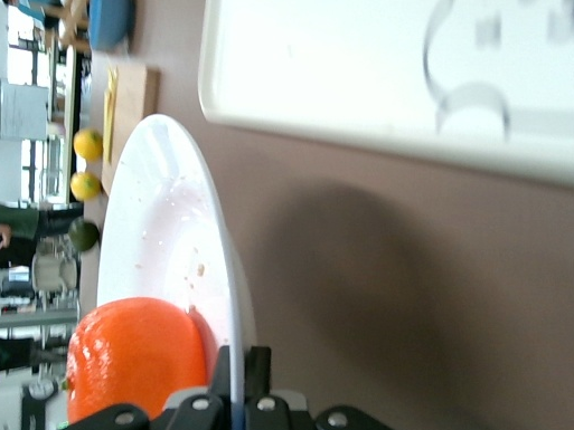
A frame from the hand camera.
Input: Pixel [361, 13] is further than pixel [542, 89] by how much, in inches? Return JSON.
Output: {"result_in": 3.0}
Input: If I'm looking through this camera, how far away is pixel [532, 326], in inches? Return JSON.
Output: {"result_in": 5.4}
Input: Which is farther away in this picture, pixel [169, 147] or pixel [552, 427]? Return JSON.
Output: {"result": "pixel [169, 147]"}
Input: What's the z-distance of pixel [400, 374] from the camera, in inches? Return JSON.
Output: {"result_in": 7.2}
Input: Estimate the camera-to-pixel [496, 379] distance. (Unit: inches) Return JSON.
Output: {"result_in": 5.7}
